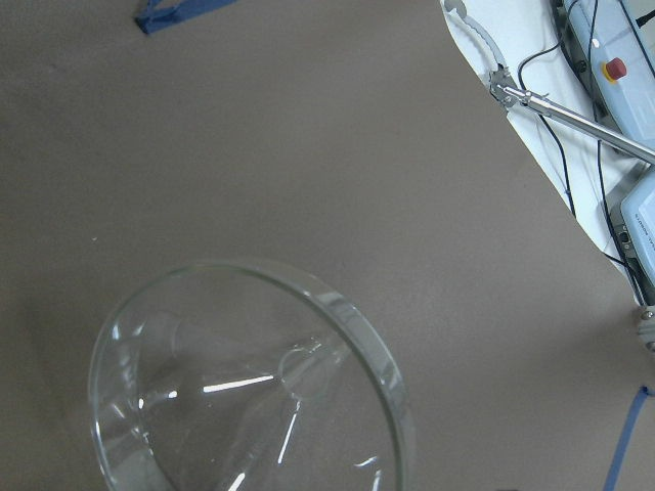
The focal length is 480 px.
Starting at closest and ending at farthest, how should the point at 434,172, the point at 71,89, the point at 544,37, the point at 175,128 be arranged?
1. the point at 71,89
2. the point at 175,128
3. the point at 434,172
4. the point at 544,37

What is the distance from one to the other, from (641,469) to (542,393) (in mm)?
116

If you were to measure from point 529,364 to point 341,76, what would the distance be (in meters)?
0.223

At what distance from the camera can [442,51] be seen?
359mm

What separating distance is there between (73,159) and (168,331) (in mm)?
83

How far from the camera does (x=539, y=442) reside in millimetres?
300

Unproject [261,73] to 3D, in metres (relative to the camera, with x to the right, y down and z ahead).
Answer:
(-0.037, -0.097, 0.264)

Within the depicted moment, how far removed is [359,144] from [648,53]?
757 mm

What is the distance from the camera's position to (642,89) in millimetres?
731

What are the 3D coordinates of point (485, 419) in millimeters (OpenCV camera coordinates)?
(93, 101, 281)

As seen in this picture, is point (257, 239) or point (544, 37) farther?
point (544, 37)

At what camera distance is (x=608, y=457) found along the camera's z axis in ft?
1.088

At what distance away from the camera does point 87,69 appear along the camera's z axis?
0.213 metres

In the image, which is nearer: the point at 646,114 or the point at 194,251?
the point at 194,251

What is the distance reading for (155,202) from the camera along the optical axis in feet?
0.697

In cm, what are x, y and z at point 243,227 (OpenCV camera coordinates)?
(-4.1, -1.0, 23.2)

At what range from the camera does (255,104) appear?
0.256m

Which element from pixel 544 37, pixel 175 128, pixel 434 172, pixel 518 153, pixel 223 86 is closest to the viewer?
pixel 175 128

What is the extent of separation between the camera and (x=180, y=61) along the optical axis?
239 mm

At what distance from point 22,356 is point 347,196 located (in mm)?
172

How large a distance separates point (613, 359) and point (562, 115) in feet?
1.105

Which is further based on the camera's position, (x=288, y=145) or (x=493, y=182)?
(x=493, y=182)

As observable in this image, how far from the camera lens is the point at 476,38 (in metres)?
0.573
